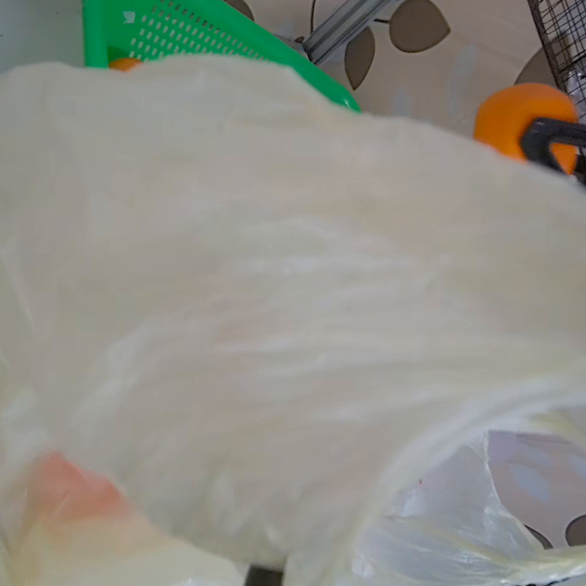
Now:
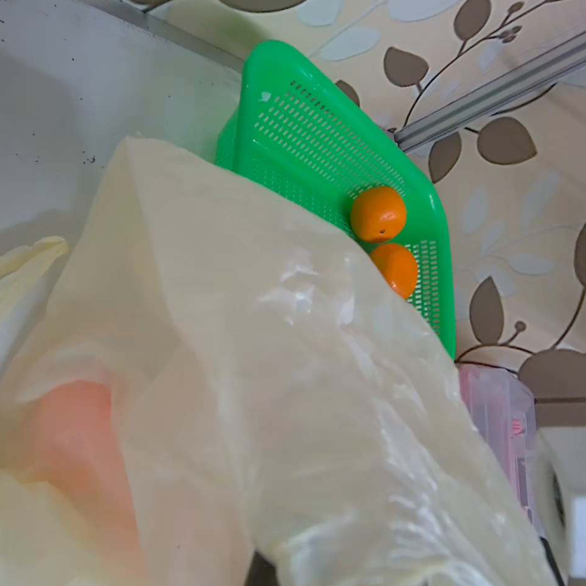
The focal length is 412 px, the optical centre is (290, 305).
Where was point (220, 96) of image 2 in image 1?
[70, 27]
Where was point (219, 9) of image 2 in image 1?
out of view
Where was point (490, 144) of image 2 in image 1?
[402, 32]
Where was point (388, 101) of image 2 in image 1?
[284, 6]
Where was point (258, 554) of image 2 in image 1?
on the gripper
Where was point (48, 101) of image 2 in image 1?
out of view
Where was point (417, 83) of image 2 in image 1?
out of view
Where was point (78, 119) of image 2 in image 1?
out of view
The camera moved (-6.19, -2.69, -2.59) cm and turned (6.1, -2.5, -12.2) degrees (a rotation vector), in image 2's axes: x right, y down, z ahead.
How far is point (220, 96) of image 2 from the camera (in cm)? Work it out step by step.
In image 1: (70, 27)
Lens distortion: small, but non-square pixels can throw off triangulation
Depth by eye: about 44.8 cm
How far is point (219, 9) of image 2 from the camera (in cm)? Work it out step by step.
In image 1: out of view, so can't triangulate
Depth by eye: about 43.0 cm
